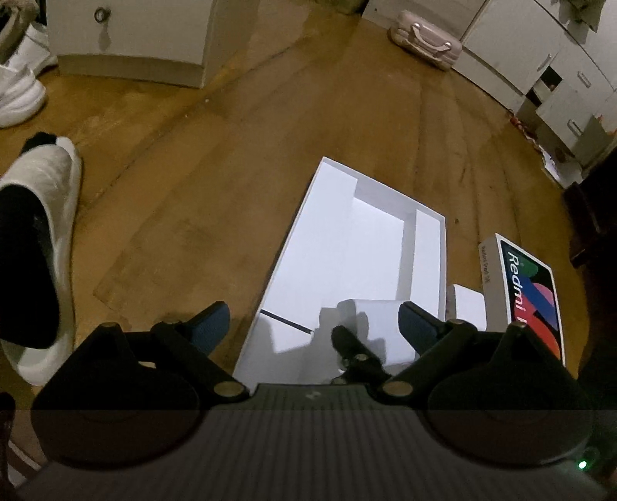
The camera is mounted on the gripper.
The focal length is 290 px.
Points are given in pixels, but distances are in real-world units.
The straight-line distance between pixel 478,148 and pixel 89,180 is 689 millimetres.
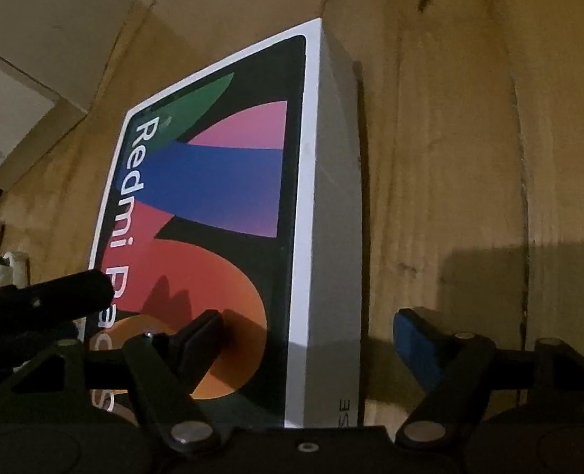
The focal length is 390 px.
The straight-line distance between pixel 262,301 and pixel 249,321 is 9 millimetres.
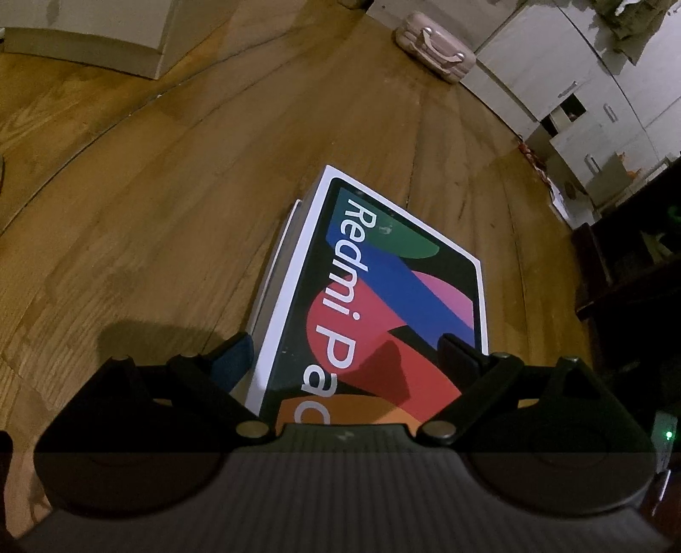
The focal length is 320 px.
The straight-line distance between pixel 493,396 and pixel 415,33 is 1005 millimetres.
